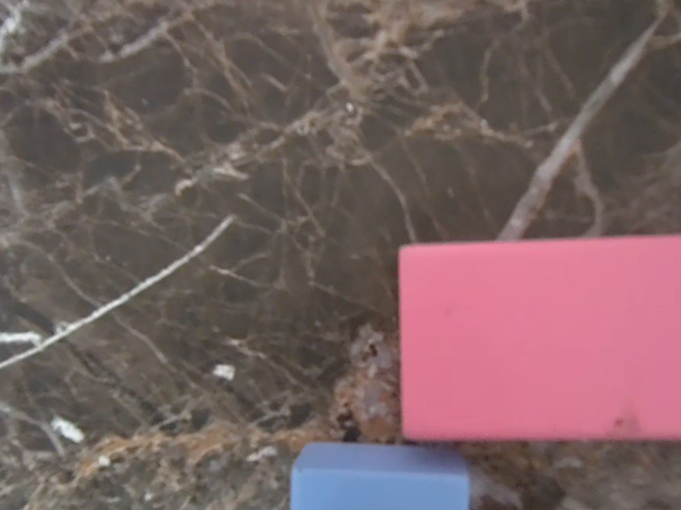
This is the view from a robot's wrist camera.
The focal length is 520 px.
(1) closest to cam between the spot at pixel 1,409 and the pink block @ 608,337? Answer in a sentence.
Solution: Of the spot at pixel 1,409 and the pink block @ 608,337, the camera is closer to the pink block @ 608,337.
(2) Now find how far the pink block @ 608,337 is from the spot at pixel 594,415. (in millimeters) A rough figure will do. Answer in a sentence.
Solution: The spot at pixel 594,415 and the pink block @ 608,337 sit about 11 mm from each other.
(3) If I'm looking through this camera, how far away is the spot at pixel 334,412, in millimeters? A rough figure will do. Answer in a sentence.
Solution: The spot at pixel 334,412 lies at roughly 96 mm from the camera.
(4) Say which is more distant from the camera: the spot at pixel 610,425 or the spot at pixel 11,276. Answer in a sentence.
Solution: As for the spot at pixel 610,425 and the spot at pixel 11,276, the farther away is the spot at pixel 11,276.
